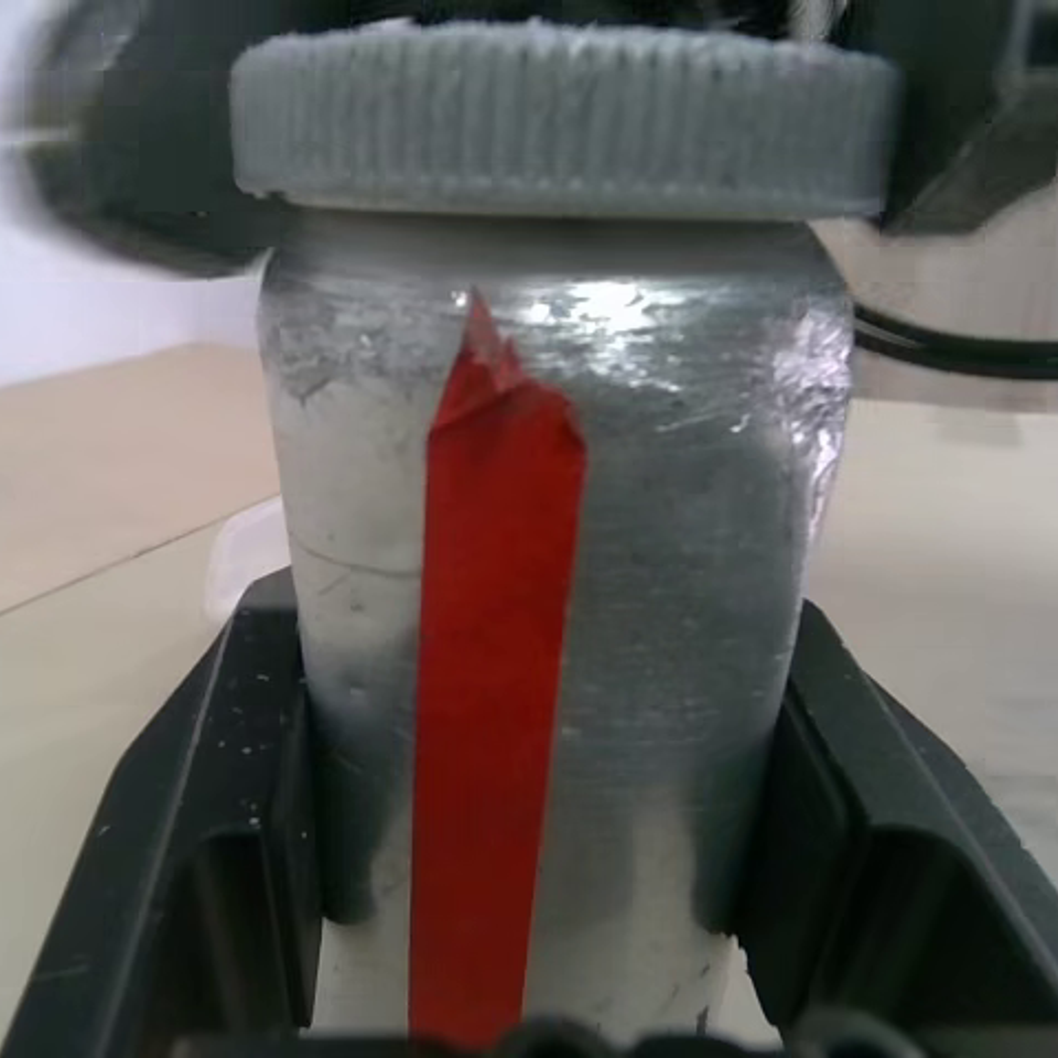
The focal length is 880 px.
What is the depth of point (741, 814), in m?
0.069
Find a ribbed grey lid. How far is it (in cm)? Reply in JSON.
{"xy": [629, 153], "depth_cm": 5.3}
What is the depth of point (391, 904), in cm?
7.1
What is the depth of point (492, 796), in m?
0.062
